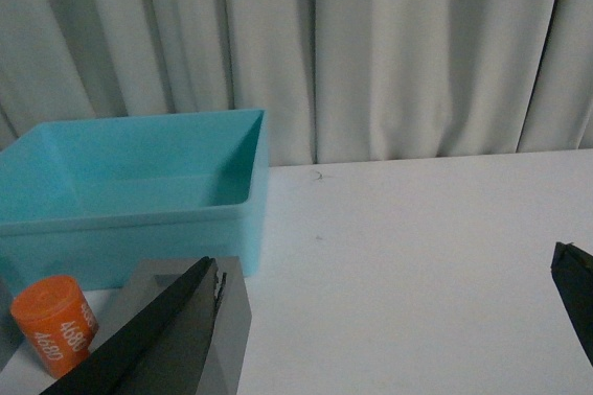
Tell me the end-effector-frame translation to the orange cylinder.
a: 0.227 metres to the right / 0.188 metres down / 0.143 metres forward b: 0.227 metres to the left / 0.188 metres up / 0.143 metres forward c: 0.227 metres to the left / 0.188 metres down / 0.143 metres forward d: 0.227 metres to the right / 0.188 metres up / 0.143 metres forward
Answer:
c
